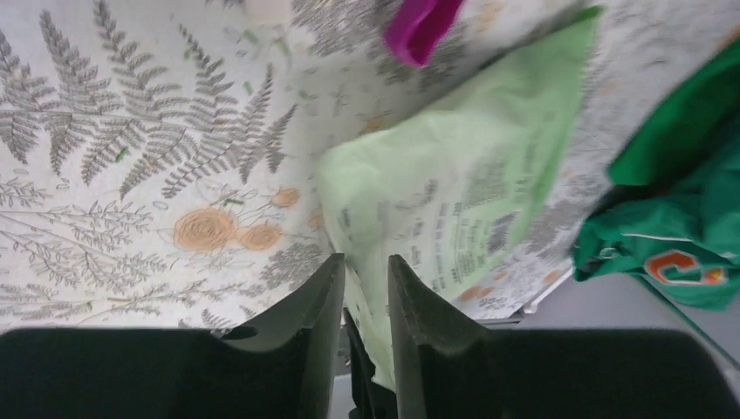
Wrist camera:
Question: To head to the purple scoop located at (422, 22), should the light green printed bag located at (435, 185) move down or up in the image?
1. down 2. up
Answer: 2

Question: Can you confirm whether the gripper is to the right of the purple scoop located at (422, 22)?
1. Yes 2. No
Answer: 2

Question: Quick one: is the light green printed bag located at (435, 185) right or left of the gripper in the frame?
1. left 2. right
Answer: 2

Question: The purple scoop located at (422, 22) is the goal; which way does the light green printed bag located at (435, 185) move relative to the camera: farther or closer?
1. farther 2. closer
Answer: 2

